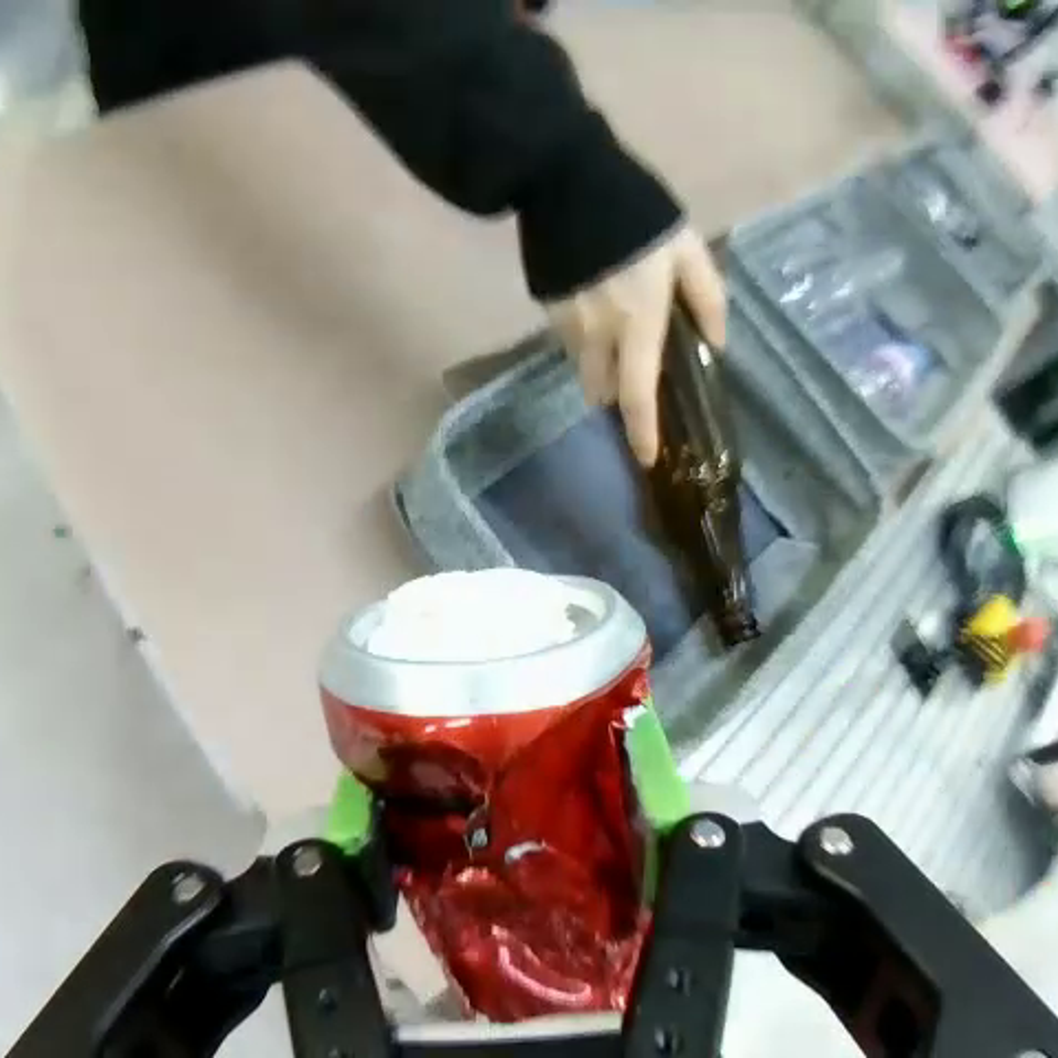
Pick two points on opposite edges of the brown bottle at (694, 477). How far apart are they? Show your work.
Actual size ≈ 6.0 cm
Opposite edges: (651, 482), (739, 472)
Apparent size = √((739 − 651)² + (482 − 472)²) = 89 px
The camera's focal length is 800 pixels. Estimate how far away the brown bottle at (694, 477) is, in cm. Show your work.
Depth = focal length × actual size ÷ apparent size = 800 × 6.0 ÷ 89 = 53.9 cm
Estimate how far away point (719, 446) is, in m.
0.498
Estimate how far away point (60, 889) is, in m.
1.025
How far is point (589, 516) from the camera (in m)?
0.512
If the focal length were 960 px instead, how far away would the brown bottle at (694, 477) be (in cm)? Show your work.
Depth = focal length × actual size ÷ apparent size = 960 × 6.0 ÷ 89 = 64.7 cm
